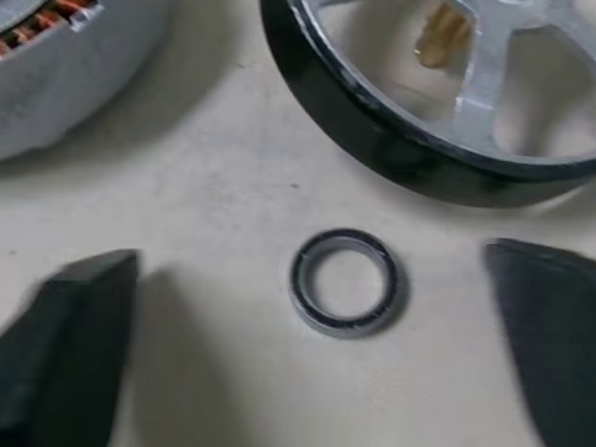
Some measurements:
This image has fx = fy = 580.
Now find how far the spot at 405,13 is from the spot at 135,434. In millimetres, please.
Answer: approximately 111 millimetres
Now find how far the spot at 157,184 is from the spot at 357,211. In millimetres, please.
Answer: approximately 42 millimetres
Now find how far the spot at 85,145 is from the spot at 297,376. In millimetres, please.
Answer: approximately 67 millimetres
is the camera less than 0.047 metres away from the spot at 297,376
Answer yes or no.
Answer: no
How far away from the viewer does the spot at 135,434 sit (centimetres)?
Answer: approximately 9.9 centimetres
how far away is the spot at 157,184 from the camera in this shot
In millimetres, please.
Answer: approximately 120 millimetres
